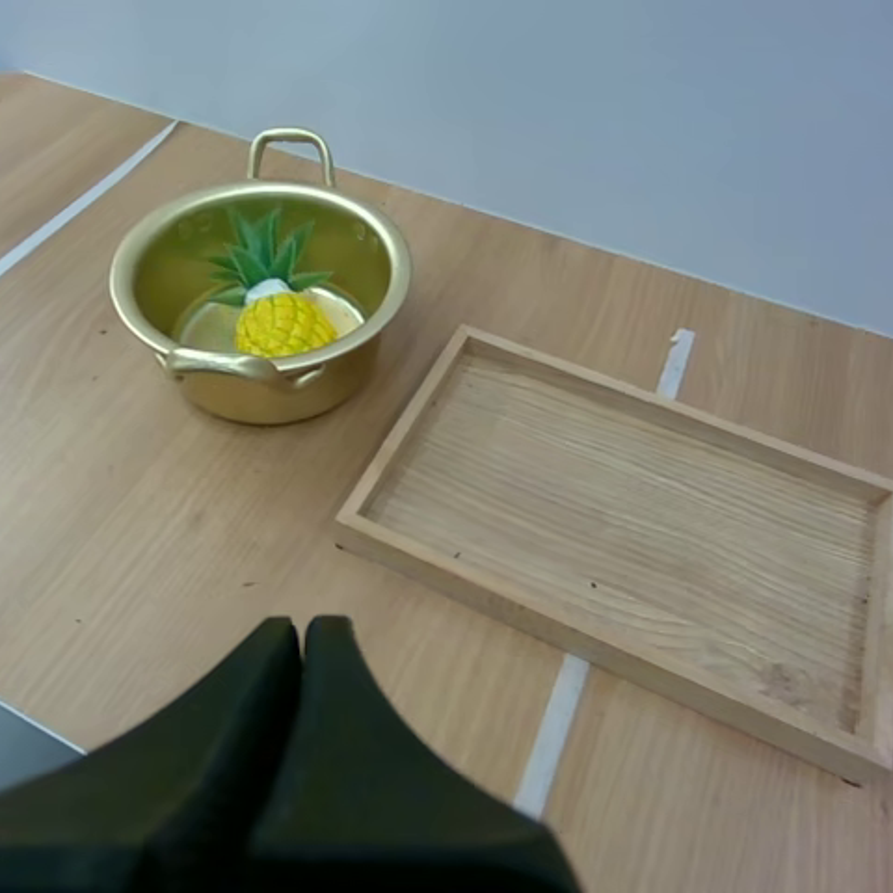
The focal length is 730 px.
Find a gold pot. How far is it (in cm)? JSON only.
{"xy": [160, 278], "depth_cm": 43.7}
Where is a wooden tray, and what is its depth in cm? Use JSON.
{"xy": [693, 553], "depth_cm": 37.2}
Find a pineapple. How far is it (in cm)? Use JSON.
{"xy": [279, 324], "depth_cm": 39.7}
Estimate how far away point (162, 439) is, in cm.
41.7
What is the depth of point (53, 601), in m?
0.356
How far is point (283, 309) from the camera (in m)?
0.403
